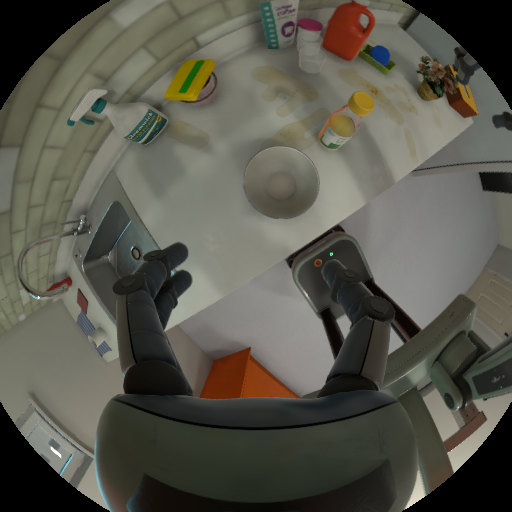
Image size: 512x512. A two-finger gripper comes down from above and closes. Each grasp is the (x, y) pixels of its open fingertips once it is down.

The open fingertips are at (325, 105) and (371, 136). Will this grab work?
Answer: No

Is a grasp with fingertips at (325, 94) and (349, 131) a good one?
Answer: No

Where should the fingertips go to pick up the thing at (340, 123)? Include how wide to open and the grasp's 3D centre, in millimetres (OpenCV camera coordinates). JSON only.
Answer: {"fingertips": [[339, 99], [368, 123]], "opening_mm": 59, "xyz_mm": [153, -224, 179]}

